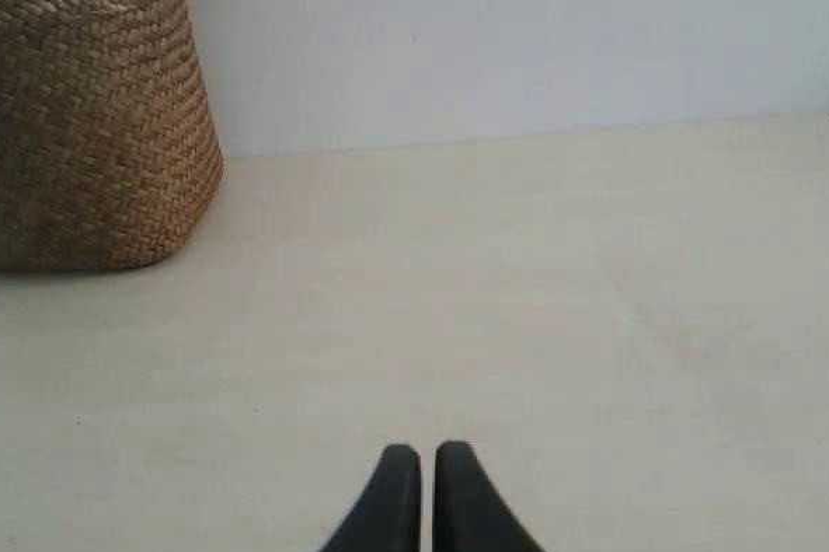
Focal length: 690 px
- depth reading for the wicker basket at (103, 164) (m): 0.472
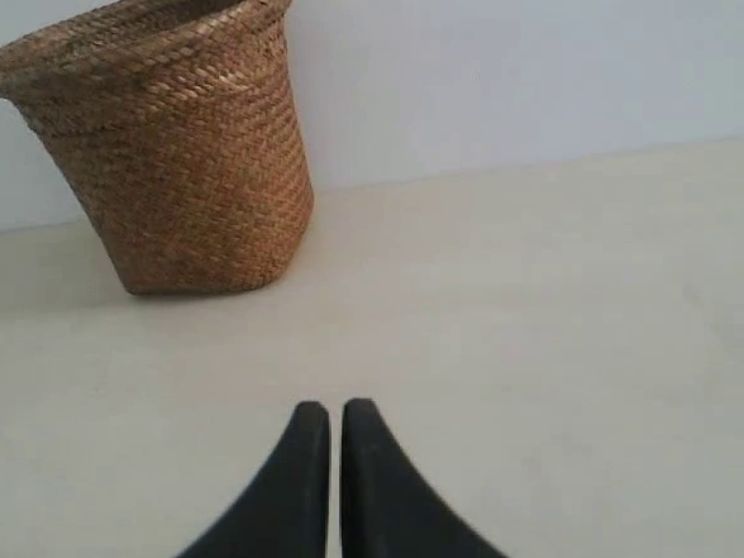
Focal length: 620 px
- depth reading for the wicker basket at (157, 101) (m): 0.442
